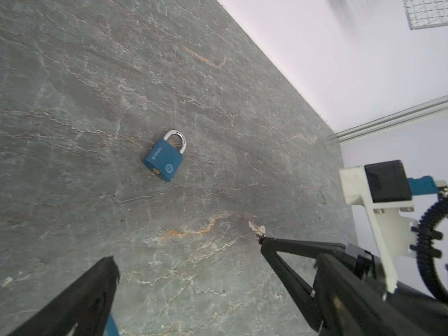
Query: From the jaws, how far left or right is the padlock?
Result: Left by 5.3 cm.
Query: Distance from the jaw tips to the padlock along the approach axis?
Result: 14.6 cm.
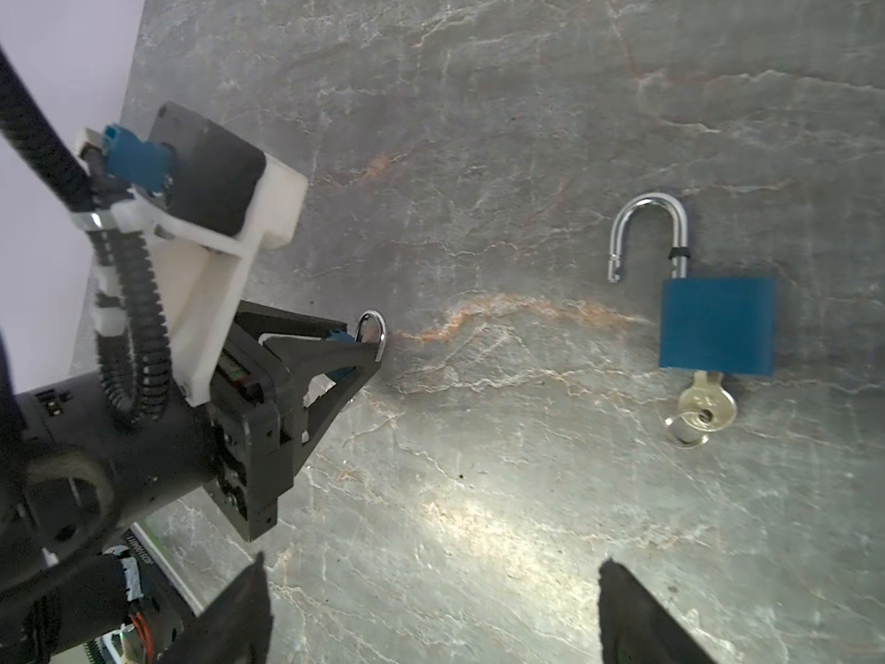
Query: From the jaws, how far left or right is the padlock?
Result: Right by 11.0 cm.
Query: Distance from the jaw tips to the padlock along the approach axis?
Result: 9.3 cm.
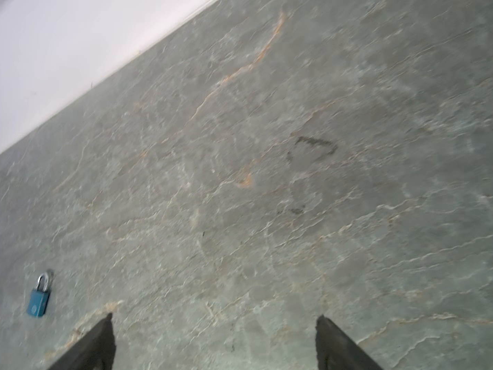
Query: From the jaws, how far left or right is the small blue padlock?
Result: Left by 27.9 cm.
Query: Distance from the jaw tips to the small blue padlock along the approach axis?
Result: 20.8 cm.
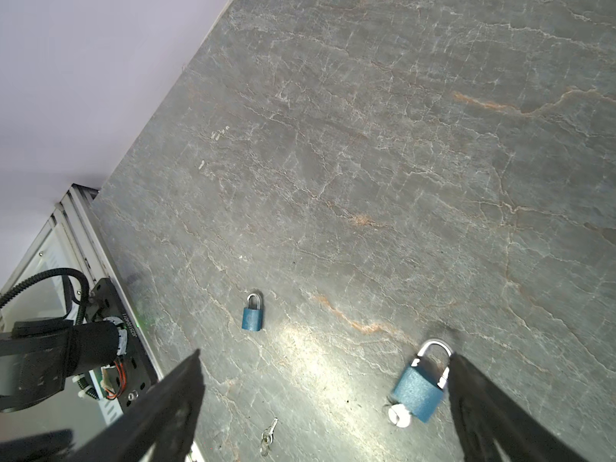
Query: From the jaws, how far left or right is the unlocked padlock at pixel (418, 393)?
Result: Right by 9.1 cm.
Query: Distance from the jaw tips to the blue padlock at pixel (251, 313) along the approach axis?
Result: 18.3 cm.
